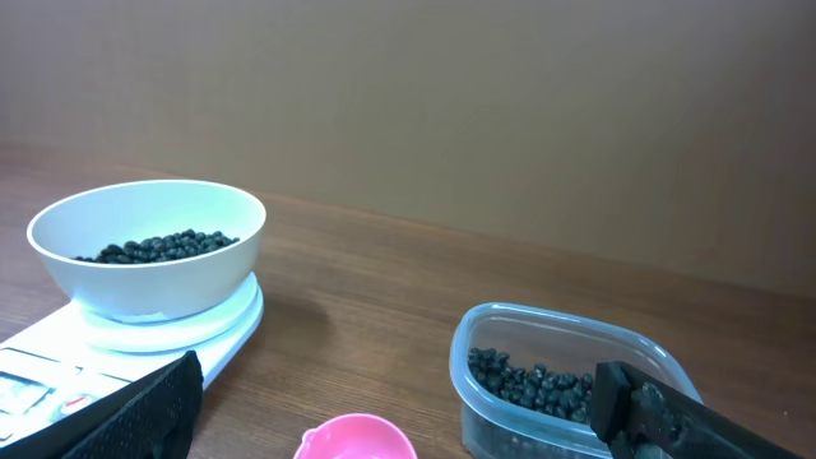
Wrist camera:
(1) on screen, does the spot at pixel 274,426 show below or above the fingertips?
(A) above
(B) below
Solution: B
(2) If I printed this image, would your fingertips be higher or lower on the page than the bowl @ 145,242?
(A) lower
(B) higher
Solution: A
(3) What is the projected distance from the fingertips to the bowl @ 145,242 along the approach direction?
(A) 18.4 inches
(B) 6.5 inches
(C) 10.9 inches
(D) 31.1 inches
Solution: C
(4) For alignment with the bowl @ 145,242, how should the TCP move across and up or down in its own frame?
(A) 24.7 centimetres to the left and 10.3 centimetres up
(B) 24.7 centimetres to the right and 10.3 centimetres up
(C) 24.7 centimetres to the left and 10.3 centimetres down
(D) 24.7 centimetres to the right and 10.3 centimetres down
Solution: C
